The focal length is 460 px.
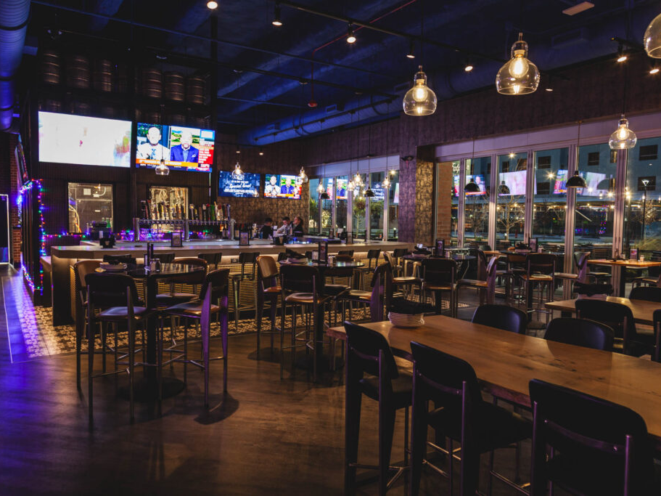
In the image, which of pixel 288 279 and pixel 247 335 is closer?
pixel 288 279

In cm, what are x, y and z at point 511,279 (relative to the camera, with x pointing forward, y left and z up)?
(1030, -406, -72)

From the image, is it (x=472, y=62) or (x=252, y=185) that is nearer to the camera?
(x=472, y=62)

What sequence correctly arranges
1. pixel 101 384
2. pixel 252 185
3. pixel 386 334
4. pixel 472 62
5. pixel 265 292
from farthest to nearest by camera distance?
pixel 252 185, pixel 472 62, pixel 265 292, pixel 101 384, pixel 386 334

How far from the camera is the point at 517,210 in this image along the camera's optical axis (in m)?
10.1

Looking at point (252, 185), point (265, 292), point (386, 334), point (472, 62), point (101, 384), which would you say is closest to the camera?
point (386, 334)

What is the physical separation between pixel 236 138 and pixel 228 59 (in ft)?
17.4

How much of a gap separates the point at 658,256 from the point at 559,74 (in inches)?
143

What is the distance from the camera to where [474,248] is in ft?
35.5

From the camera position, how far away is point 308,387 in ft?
14.0

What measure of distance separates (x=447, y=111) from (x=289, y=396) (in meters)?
8.49

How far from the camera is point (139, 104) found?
8.50 meters

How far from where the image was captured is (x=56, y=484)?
2.63 m

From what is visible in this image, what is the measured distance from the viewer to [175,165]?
27.7ft

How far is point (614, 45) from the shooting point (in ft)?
20.6

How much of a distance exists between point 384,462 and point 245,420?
148cm

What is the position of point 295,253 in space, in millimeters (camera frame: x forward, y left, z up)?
(5802, 444, -74)

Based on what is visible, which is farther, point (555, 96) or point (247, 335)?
point (555, 96)

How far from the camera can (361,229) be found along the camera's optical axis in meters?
14.5

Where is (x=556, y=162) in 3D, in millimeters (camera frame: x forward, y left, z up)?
(9300, -4596, 1738)

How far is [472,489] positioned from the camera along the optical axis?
1.96 metres

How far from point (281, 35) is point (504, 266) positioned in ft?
22.4

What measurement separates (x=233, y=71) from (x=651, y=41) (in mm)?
9103
